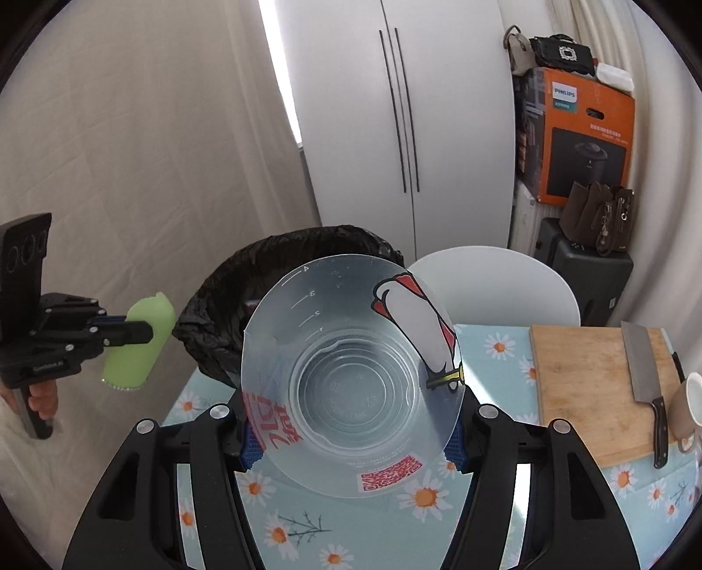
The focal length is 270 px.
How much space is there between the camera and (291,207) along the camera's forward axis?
1.15 metres

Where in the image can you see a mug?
[689,408]

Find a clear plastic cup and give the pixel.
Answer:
(351, 373)

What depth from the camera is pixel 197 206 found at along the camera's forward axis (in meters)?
0.66

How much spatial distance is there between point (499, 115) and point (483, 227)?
1.850 ft

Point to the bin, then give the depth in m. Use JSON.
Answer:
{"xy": [272, 263], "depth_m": 0.406}

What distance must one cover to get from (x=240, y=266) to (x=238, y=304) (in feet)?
0.18

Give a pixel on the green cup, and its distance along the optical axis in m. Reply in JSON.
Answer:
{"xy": [137, 363], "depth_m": 0.169}

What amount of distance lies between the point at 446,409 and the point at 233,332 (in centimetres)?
34.7

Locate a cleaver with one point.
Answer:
(645, 377)

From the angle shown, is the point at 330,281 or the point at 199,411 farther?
the point at 199,411

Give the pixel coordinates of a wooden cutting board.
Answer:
(588,390)

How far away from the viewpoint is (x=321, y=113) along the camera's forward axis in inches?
40.93

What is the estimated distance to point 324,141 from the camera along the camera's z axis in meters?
1.13

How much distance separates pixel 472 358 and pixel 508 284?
179mm

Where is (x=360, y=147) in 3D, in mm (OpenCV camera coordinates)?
(46, -663, 1115)

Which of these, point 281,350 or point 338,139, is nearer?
point 281,350

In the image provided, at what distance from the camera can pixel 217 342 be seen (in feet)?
0.80

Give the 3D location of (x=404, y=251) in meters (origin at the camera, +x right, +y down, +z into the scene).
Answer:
(0.291, -0.221, 1.429)

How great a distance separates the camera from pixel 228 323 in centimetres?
35.6

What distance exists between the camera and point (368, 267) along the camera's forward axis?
89 mm

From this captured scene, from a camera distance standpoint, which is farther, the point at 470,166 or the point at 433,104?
the point at 470,166

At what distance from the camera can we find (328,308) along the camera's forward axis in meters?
0.09
